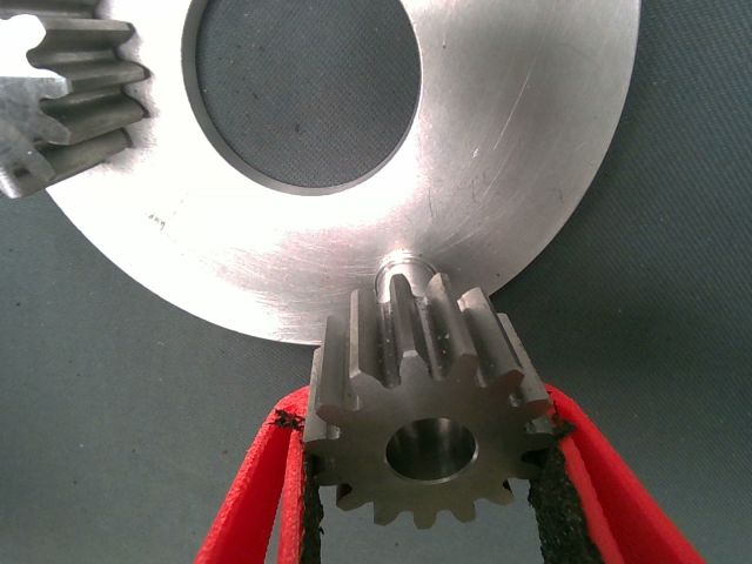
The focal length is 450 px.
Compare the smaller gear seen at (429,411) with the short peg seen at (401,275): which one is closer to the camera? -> The smaller gear.
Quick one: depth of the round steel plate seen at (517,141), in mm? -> 102 mm.
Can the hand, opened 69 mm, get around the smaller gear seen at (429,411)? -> Yes.
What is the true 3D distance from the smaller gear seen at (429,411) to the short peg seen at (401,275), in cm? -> 3.1 cm.
